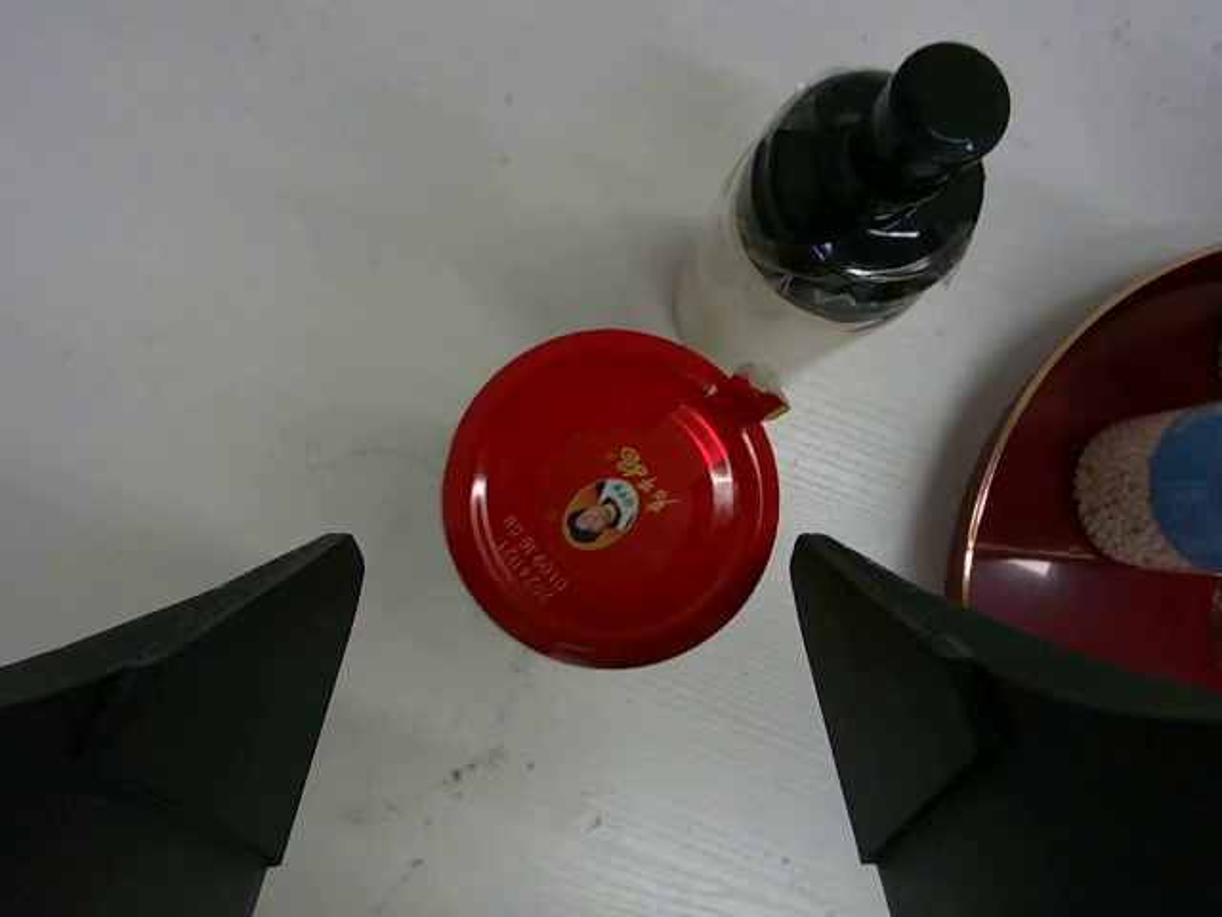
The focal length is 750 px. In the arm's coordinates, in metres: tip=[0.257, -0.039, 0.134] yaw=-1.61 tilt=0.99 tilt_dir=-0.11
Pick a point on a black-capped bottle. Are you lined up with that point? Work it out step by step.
Black-capped bottle: pixel (846, 211)
Going straight down, the gripper lands at: (573, 552)
Offset right in the picture: about 0.064 m
Offset up in the picture: about 0.078 m
Picture right, in the arm's axes = (cos(yaw), sin(yaw)) = (cos(-1.61), sin(-1.61)) = (-0.039, -0.999)
Picture up, in the arm's axes = (-sin(yaw), cos(yaw)) = (0.999, -0.039)
Move = offset right * picture right + offset up * picture up = 0.064 * (-0.039, -0.999) + 0.078 * (0.999, -0.039) = (0.075, -0.067) m
Goal = tip + move = (0.257, -0.039) + (0.075, -0.067) = (0.332, -0.106) m
Distance to move = sqrt(0.075^2 + (-0.067)^2) = 0.101 m
Lined up (within 0.02 m)? 0.101 >= 0.02, so no
